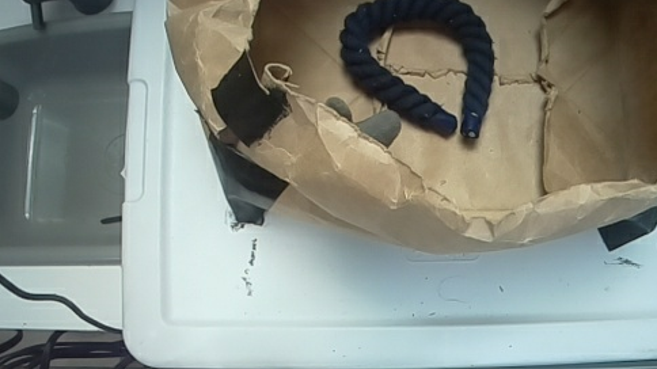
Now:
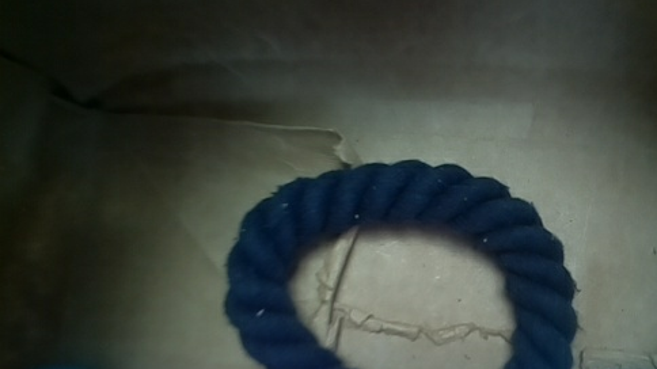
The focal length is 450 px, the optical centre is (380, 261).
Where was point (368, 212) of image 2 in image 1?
[400, 12]
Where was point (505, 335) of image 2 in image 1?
[464, 72]
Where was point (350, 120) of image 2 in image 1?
out of view
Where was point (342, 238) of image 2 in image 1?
[386, 31]
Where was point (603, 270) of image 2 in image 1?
[506, 40]
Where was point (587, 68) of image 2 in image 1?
out of view
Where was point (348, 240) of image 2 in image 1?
[389, 32]
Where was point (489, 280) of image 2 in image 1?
[455, 47]
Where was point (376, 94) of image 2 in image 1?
out of view
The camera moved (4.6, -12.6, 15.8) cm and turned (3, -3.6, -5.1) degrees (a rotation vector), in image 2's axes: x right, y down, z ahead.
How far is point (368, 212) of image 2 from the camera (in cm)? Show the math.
Same point in image 1: (400, 12)
Lens distortion: too large to triangulate
Estimated depth: about 12.4 cm
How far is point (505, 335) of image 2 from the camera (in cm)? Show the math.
Same point in image 1: (464, 72)
Lens distortion: small
Without the rotation = (464, 72) rotated by (-3, 3.6, 5.1) degrees = (507, 106)
Disparity in y = 106 - 335 = -229 px
Pixels from centre = 106 - 261 = -155 px
Depth = (focal length * move down - pixels from centre * move ahead) / disparity = (450 * (-12.6) - (-155) * 15.8) / (-229) = (-5670 - (-2449)) / (-229) = -3221 / (-229) = 14.1 cm
